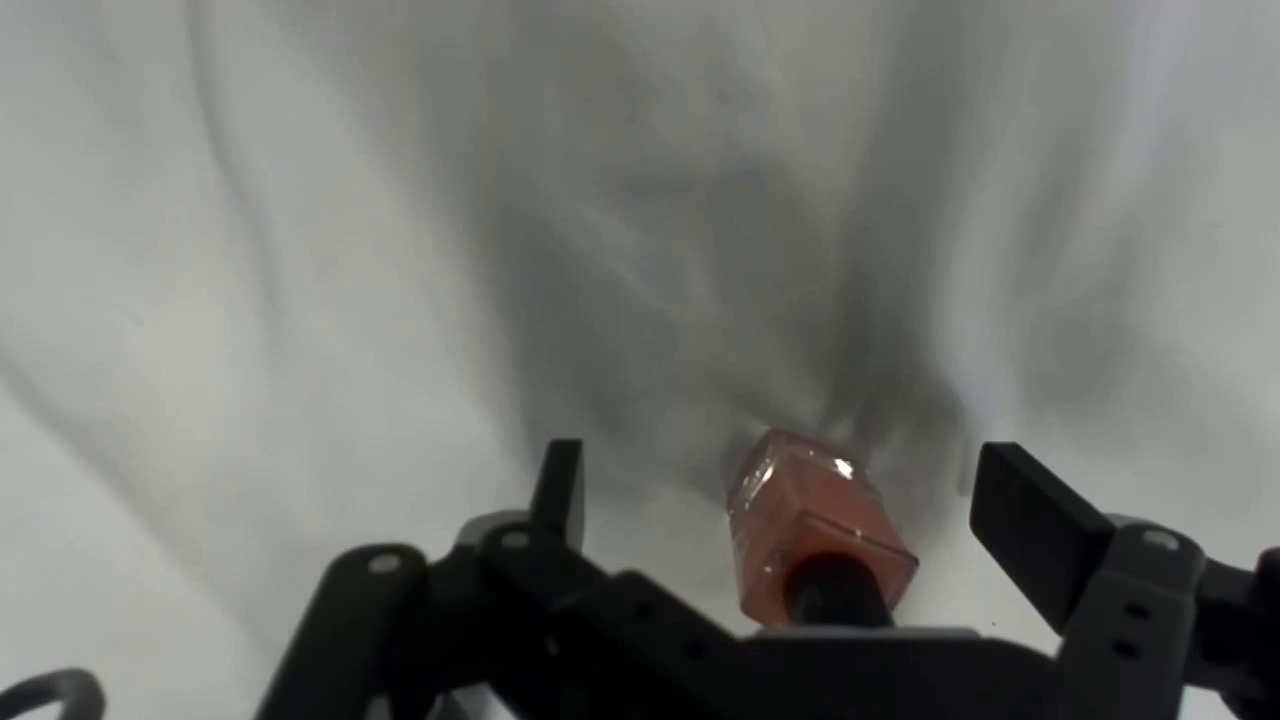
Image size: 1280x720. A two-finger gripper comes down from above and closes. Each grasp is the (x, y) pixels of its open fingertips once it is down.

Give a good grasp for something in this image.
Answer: [[628, 560], [1004, 494]]

